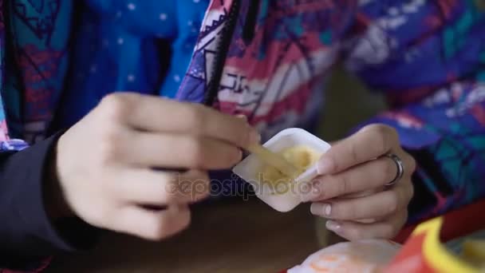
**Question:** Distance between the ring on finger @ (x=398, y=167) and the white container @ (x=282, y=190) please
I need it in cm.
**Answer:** Around 8.3 centimetres.

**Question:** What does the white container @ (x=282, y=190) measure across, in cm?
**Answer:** Close to 4.6 centimetres.

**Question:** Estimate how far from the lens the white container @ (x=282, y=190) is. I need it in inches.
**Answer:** Close to 17.7 inches.

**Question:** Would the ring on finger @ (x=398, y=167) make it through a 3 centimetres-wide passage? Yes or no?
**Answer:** yes

